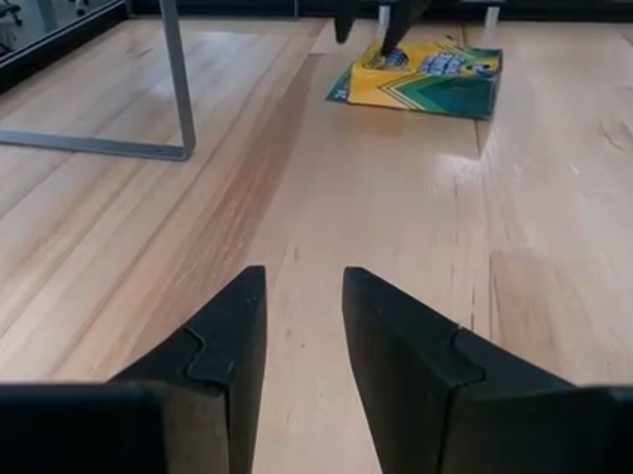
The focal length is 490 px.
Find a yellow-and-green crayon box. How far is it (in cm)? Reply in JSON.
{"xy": [436, 77], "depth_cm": 33.5}
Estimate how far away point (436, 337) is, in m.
0.071
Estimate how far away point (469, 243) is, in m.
0.231
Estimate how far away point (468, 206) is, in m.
0.254
